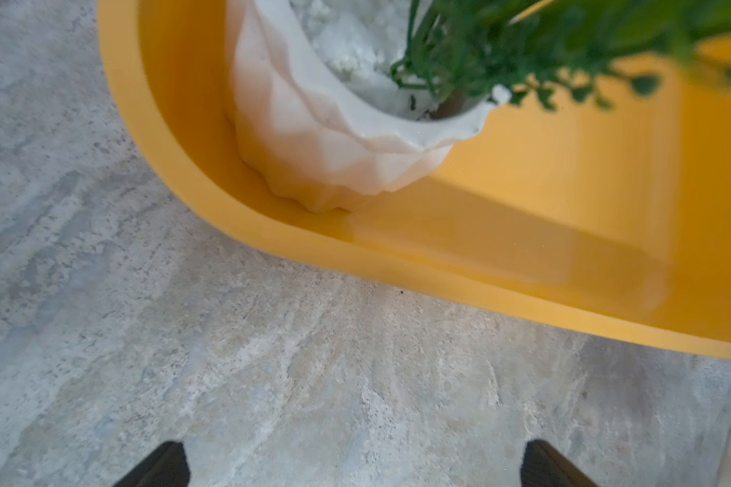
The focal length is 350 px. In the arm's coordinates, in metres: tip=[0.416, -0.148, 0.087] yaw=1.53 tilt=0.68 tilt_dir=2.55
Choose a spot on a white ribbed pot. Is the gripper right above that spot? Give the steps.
White ribbed pot: at (333, 151)
Spot straight below the gripper: (295, 388)
Error right in the picture ≈ -0.006 m, ignoring height (the point only appears right of the landing spot because of the viewpoint)
Error up in the picture ≈ 0.078 m
Picture right, in the arm's axes = (cos(yaw), sin(yaw)) = (cos(1.53), sin(1.53)) = (0.041, 0.999)
Picture up, in the arm's axes = (-sin(yaw), cos(yaw)) = (-0.999, 0.041)
Move = error right · picture right + error up · picture up = -0.006 · (0.041, 0.999) + 0.078 · (-0.999, 0.041) = (-0.078, -0.003) m
Target = tip + move = (0.416, -0.148) + (-0.078, -0.003) = (0.338, -0.151) m
Length of the move = √((-0.078)² + (-0.003)²) = 0.078 m
Lined up (within 0.02 m)? 0.078 ≥ 0.02, so no
